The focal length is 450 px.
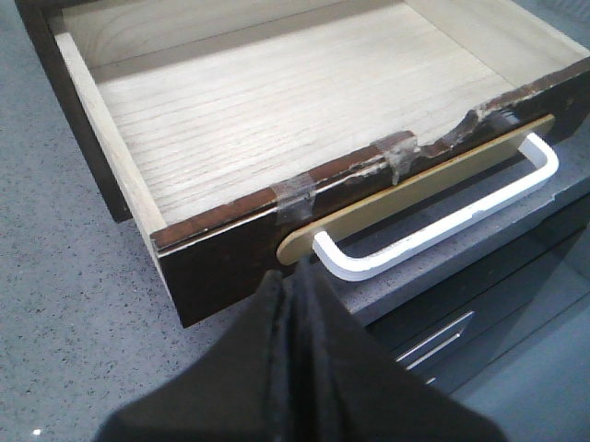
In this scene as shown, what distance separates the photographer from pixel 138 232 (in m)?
0.403

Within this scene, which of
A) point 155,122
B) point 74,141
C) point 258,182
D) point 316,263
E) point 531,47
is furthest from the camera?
point 74,141

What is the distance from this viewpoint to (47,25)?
11.08 inches

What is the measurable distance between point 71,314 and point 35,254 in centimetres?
7.5

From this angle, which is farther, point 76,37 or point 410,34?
point 410,34

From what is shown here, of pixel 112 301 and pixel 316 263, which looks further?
pixel 112 301

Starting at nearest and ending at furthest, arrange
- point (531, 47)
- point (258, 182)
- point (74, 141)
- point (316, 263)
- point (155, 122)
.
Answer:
point (316, 263) → point (258, 182) → point (155, 122) → point (531, 47) → point (74, 141)

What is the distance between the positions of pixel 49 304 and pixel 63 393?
0.250ft

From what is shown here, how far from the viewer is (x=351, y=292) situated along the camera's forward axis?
36.3 cm

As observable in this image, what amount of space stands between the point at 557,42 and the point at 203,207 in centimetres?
27.5

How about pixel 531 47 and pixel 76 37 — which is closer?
pixel 76 37

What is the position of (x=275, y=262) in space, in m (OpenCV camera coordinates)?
(-0.011, 0.033, 0.236)

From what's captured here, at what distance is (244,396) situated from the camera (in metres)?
0.060

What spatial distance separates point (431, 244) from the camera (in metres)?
0.242

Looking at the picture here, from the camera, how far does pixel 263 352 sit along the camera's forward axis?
0.074 meters

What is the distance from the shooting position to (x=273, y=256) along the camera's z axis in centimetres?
23.0

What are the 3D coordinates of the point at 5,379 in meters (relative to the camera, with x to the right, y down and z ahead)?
(-0.202, 0.125, 0.317)

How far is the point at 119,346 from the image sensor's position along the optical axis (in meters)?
0.333

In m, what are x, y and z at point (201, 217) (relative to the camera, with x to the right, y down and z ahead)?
(-0.040, 0.007, 0.190)

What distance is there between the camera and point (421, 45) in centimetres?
39.7

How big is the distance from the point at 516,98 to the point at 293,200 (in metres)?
0.140

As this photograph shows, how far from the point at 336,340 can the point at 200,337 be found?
0.283 metres

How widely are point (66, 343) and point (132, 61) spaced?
22.0 cm
